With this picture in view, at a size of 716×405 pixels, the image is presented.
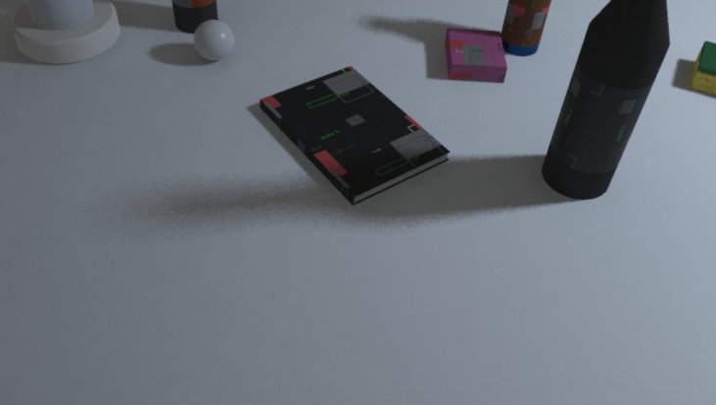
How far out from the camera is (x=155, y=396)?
578mm

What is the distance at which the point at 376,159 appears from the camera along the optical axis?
0.777 metres

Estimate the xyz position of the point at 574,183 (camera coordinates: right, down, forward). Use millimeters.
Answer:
(234, -20, 753)

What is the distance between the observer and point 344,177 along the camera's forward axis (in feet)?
2.471

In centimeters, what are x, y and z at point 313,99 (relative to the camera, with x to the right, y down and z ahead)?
(-5.5, -12.7, 84.7)

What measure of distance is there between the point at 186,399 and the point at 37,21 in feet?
1.854

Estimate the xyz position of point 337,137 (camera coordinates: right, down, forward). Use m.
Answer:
(-0.023, -0.075, 0.799)

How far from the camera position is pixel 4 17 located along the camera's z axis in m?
0.962

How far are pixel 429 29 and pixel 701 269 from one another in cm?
49.5

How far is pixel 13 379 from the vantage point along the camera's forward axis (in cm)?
58.2

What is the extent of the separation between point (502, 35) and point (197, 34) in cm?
41.2

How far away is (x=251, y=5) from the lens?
1017mm

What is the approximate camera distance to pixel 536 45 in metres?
0.954

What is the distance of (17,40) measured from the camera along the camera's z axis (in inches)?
34.98

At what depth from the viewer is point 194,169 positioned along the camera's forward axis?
0.769 metres

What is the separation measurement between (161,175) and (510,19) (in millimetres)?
504

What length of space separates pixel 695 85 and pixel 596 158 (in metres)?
0.300
